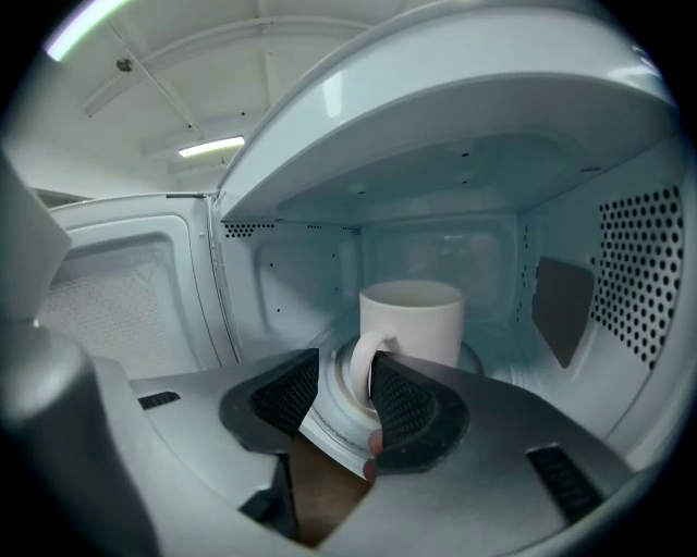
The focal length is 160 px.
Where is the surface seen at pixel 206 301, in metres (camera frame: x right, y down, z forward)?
(-0.143, 0.029, 0.137)

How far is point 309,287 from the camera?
10.08 inches

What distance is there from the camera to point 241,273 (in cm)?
16.1

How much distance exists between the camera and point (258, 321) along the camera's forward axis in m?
0.180

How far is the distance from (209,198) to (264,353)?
0.190 meters

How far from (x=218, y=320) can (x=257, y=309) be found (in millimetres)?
46

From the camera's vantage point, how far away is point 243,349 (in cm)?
16.6

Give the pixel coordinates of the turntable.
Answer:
[333, 420]

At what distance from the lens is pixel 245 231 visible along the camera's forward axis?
0.539 ft

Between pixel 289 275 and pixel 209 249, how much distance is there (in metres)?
0.106

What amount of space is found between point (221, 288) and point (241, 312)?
0.112 feet

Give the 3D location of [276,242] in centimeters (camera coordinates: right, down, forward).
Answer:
(-9.1, -4.1, 20.0)

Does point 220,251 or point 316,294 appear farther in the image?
point 316,294

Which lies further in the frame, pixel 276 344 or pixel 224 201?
pixel 276 344

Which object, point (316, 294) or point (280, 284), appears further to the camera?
point (316, 294)

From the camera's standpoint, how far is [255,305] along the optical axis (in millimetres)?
177

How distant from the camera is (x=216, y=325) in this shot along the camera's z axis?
145mm

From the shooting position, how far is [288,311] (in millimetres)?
220
